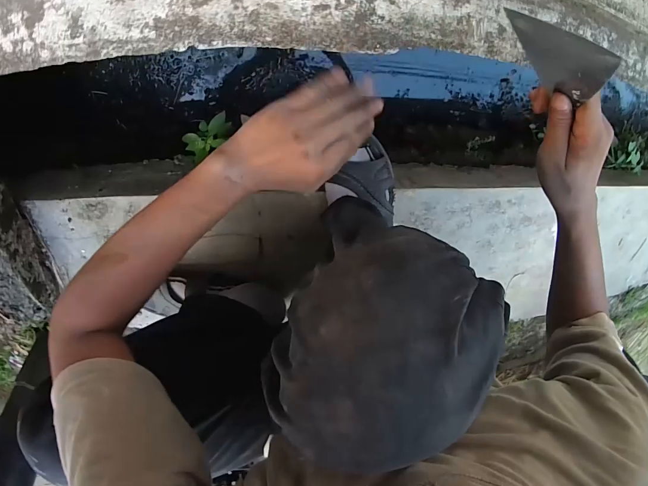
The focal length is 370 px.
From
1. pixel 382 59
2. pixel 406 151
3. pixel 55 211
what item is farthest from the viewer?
pixel 382 59

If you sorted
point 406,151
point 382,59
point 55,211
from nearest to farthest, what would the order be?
point 55,211 → point 406,151 → point 382,59

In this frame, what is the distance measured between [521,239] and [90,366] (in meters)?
0.761

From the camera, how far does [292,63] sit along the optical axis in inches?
31.76

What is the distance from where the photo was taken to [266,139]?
302mm

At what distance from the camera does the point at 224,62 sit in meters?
0.789

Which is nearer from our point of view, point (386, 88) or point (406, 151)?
point (406, 151)

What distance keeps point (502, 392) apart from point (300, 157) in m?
0.261

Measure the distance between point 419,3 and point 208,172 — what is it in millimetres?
241

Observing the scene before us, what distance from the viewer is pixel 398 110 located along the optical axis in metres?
0.910

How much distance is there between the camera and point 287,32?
0.263 meters

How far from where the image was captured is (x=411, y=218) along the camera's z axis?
62.2 cm

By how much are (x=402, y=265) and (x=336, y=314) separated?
48mm

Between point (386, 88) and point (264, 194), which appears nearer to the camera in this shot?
point (264, 194)

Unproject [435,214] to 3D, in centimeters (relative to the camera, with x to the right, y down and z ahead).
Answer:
(19.8, -4.6, 62.6)

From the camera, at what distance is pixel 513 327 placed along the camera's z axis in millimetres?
868

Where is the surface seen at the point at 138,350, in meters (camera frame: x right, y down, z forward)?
(-0.319, 0.199, 0.567)

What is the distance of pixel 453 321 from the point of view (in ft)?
0.555

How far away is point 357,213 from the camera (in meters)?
0.461

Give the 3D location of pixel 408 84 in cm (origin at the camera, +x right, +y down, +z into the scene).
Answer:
(23.5, -41.5, 89.7)

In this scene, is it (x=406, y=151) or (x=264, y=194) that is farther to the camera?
(x=406, y=151)

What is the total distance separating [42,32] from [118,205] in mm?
372

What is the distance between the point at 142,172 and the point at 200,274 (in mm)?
223
